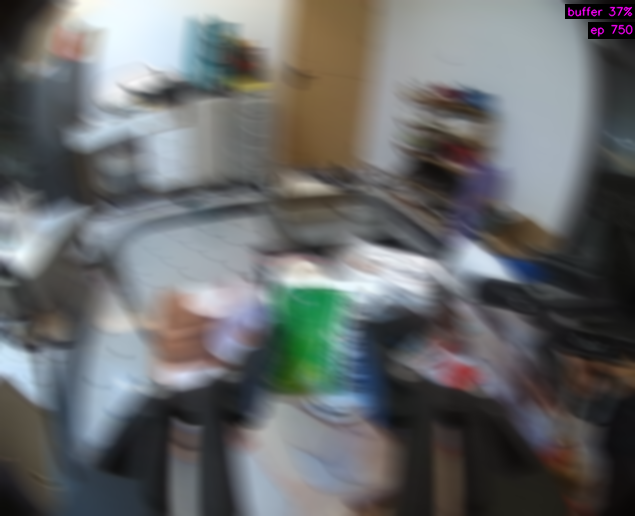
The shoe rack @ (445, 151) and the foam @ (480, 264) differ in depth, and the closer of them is the foam.
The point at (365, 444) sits 160 mm from the camera.
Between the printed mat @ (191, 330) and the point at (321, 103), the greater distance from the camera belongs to the point at (321, 103).
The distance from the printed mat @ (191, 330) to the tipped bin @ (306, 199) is 435 mm.
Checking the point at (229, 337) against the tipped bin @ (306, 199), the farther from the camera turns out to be the tipped bin @ (306, 199).
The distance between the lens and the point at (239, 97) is 1392 mm.
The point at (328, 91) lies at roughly 1960 mm from the camera.
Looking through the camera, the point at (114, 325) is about 221 mm away.
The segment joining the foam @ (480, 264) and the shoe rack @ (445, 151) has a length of 1637 mm.
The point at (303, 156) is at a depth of 2328 mm.
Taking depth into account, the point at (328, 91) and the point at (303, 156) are 743 mm apart.
